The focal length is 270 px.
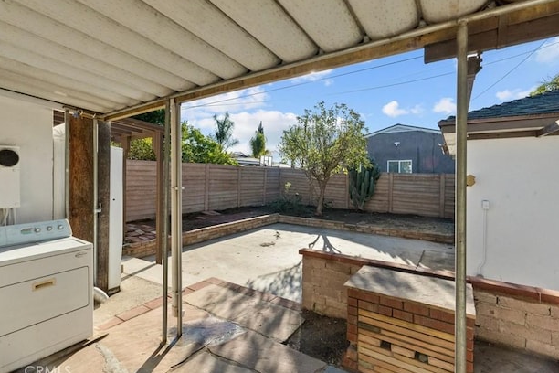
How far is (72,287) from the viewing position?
220cm

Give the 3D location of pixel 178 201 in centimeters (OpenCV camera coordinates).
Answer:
(-93, 14, 244)

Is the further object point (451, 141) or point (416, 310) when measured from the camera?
point (451, 141)

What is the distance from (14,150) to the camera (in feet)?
7.78

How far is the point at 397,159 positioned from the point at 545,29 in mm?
13929

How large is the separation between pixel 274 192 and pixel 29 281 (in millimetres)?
9745

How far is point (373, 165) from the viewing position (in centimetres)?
972

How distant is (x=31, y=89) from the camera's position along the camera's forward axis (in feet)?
7.37

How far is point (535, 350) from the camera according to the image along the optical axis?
1.97m

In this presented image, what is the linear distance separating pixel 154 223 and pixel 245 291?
4312 mm

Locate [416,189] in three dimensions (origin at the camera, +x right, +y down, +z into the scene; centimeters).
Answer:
(470, 11, 911)

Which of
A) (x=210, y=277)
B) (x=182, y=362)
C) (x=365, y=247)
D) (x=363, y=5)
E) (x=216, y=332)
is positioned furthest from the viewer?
(x=365, y=247)

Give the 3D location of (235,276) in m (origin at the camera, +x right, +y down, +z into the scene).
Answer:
(-0.68, 1.38, 4.09)

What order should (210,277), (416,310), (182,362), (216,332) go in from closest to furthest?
(416,310) → (182,362) → (216,332) → (210,277)

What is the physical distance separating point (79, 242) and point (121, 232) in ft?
3.76

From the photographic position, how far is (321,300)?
281 cm

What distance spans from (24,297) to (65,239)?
63cm

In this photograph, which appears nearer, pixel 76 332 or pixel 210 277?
pixel 76 332

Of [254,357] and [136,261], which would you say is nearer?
[254,357]

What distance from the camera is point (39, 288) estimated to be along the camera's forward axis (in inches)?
79.5

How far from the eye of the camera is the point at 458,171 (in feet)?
4.03

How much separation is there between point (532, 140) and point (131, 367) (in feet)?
17.4

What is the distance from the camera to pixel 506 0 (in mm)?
1080
